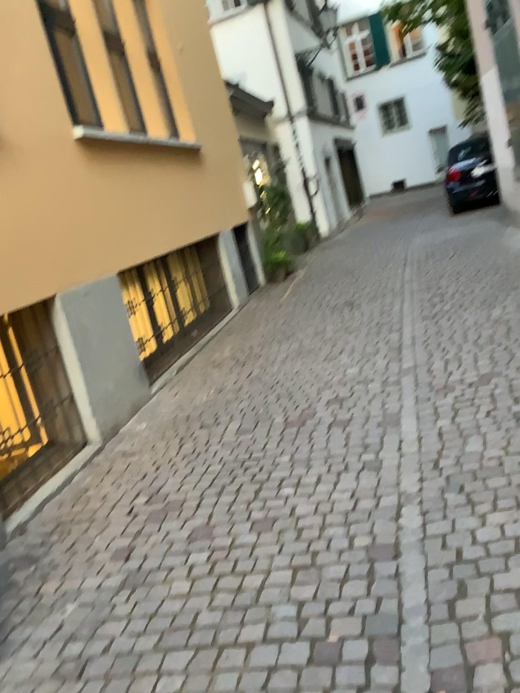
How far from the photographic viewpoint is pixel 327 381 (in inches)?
195

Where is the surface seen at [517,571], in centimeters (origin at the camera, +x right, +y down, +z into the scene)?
(83, 72, 235)

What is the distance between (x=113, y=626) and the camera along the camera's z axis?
2.61 m

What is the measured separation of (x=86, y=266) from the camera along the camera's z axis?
4902 mm

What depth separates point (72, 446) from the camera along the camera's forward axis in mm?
4620

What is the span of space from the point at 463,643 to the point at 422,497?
0.95 metres

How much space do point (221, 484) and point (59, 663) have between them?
131 centimetres

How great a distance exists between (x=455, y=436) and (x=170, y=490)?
144cm

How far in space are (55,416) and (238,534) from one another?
75.2 inches

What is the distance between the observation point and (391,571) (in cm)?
255

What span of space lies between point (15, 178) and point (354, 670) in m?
3.38

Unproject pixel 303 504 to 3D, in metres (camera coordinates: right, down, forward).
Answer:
(0.19, 0.69, 3.22)

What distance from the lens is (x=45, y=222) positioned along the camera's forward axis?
4.51m

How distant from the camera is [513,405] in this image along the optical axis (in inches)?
146

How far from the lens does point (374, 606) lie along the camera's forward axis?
2388 millimetres

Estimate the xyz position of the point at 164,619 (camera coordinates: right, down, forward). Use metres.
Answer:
(-0.33, 0.95, 2.59)

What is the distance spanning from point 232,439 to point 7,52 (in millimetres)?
2766

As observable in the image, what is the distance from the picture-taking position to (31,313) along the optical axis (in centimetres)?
437
